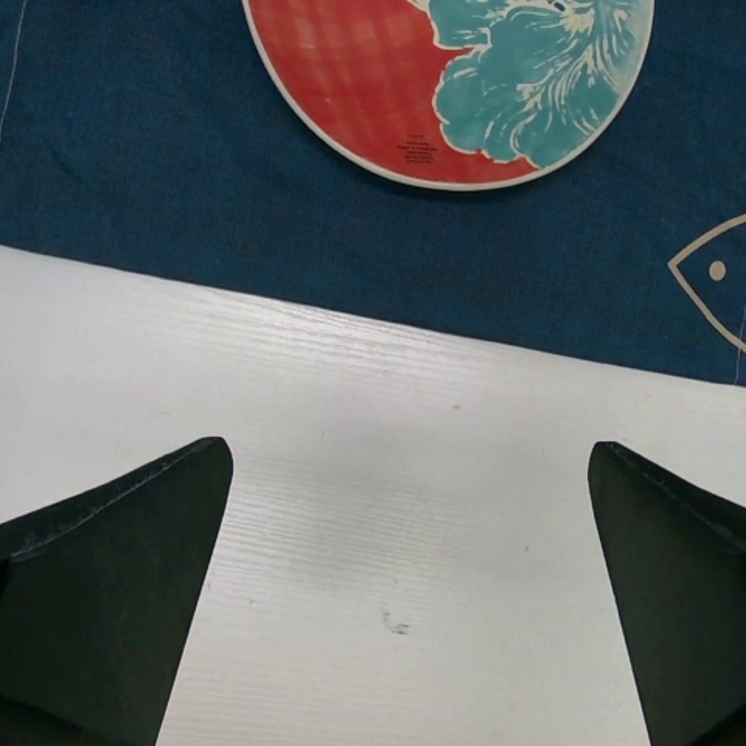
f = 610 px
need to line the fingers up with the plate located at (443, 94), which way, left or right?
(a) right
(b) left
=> (a) right
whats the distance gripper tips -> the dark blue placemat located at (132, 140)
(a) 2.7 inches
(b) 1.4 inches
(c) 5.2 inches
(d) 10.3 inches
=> (d) 10.3 inches
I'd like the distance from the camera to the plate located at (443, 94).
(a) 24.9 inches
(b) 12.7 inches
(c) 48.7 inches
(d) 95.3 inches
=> (b) 12.7 inches
